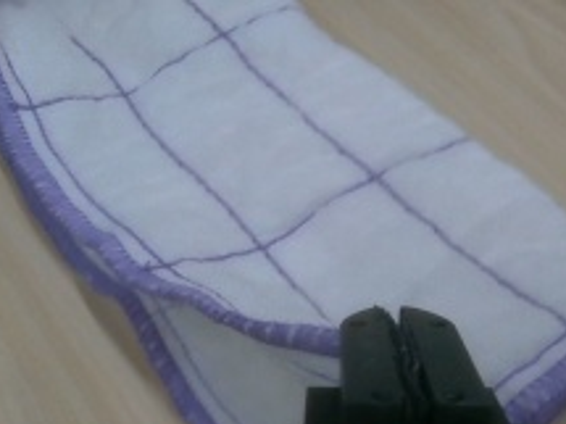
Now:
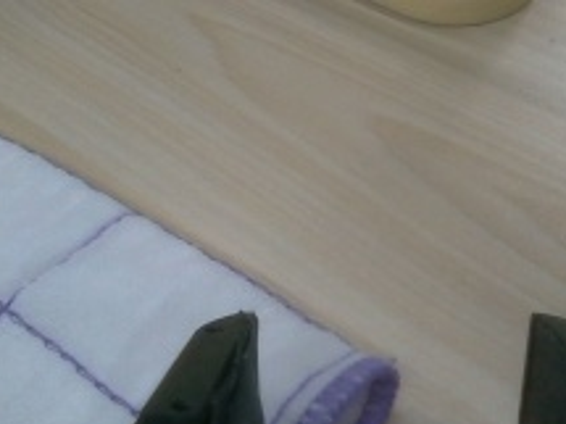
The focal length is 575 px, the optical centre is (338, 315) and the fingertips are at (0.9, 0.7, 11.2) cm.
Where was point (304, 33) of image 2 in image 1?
out of view
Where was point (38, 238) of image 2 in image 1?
[397, 137]
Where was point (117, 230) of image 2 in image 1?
[463, 147]
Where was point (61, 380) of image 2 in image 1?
[421, 235]
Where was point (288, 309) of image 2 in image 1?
out of view
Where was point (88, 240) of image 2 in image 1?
[440, 148]
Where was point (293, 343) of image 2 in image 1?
out of view
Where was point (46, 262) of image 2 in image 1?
[407, 154]
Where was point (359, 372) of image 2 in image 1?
out of view
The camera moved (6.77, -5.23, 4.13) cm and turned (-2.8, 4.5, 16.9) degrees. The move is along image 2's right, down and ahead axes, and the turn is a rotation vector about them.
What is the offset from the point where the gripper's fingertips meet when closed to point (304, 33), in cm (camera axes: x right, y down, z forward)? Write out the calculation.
Same point in image 1: out of view, so can't triangulate
Estimated depth ≈ 20.6 cm
Right of the camera = (x − centre x) × depth ÷ focal length = (304 − 338) × 20.6 ÷ 575 = -1.2 cm
Down from the camera = (y − centre y) × depth ÷ focal length = (33 − 315) × 20.6 ÷ 575 = -10.1 cm
From the fingertips = (right, down, depth) − fingertips = (-1.2, -10.1, 20.6) − (0.9, 0.7, 11.2) = (-2.1, -10.8, 9.4) cm
Between the fingers? no
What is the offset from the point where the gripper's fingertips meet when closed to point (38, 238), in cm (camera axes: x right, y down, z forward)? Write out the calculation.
Same point in image 1: (397, 137)
Lens distortion: small
Corrected for the turn = (397, 137) rotated by (2.8, -4.5, -16.9) degrees = (294, 103)
Shift in x = 294 − 38 = 256 px
Pixels from centre = 294 − 338 = -44 px
Depth = (focal length × move right − pixels from centre × move ahead) ÷ shift = (575 × 6.77 − (-44) × 4.13) ÷ 256 = (3892.75 − (-181.72)) ÷ 256 = 4074.47 ÷ 256 = 15.9 cm
Right of the camera = (x − centre x) × depth ÷ focal length = (38 − 338) × 15.9 ÷ 575 = -8.3 cm
Down from the camera = (y − centre y) × depth ÷ focal length = (238 − 315) × 15.9 ÷ 575 = -2.1 cm
From the fingertips = (right, down, depth) − fingertips = (-8.3, -2.1, 15.9) − (0.9, 0.7, 11.2) = (-9.2, -2.8, 4.7) cm
Between the fingers? no
